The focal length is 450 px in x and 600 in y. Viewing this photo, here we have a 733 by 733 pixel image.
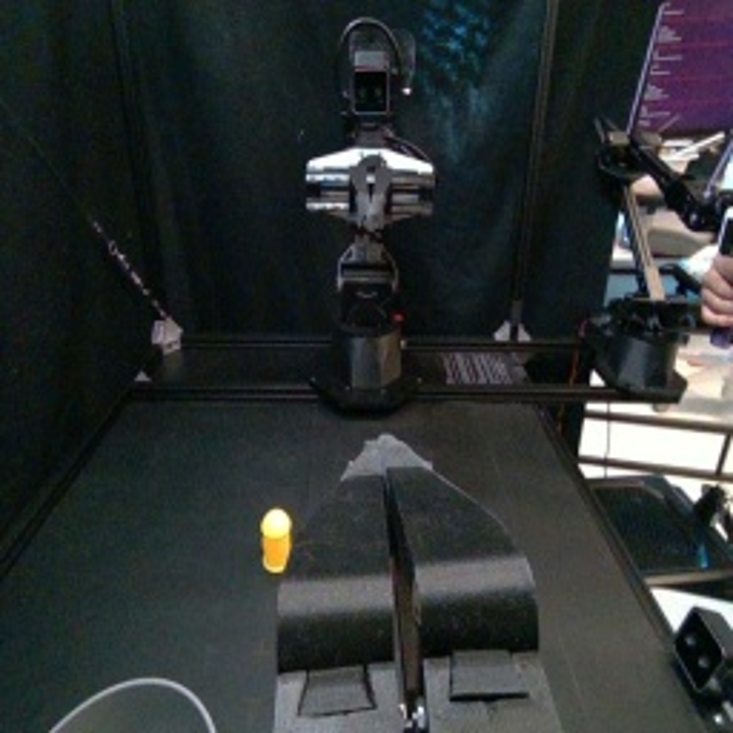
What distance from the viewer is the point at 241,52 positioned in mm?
902

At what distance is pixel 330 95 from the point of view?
92.4cm

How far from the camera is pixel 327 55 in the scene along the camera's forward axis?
2.960ft
